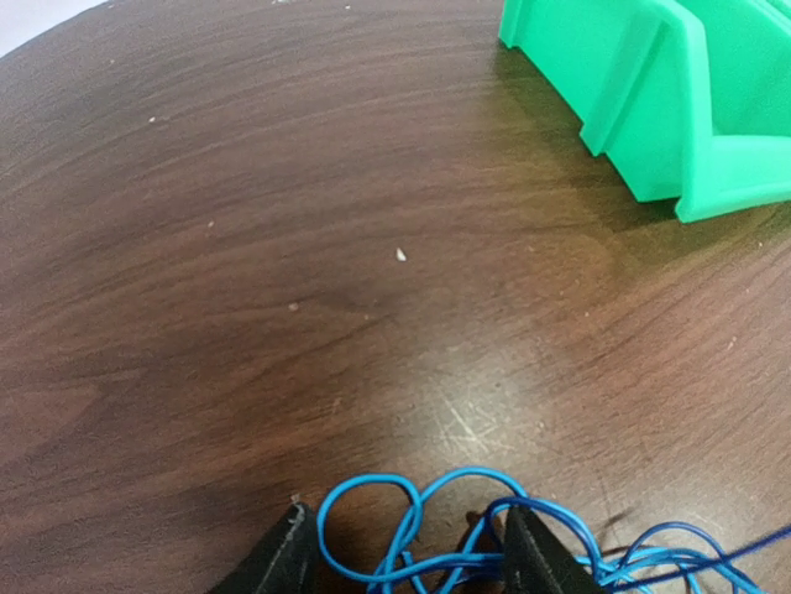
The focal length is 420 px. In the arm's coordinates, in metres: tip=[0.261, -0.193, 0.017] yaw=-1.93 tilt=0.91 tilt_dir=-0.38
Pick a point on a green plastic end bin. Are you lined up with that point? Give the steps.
Green plastic end bin: pixel (676, 86)
Going straight down, the gripper lands at: (409, 524)
Error right in the image ≈ 0.088 m
Error up in the image ≈ 0.119 m
Image right, in the arm's axes = (cos(yaw), sin(yaw)) = (cos(-1.93), sin(-1.93)) = (-0.352, -0.936)
Image up, in the arm's axes = (-sin(yaw), cos(yaw)) = (0.936, -0.352)
Move = error right × image right + error up × image up = 0.088 × (-0.352, -0.936) + 0.119 × (0.936, -0.352) = (0.080, -0.124) m
Target = tip + move = (0.261, -0.193) + (0.080, -0.124) = (0.341, -0.317) m
Length of the move = √(0.080² + (-0.124)²) = 0.148 m
Lined up (within 0.02 m)? 0.148 ≥ 0.02, so no
